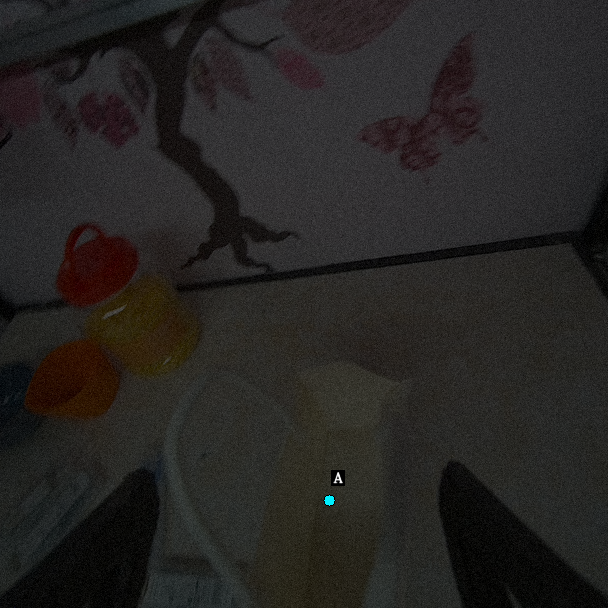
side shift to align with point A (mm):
34 right
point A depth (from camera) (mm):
404
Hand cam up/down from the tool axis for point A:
down
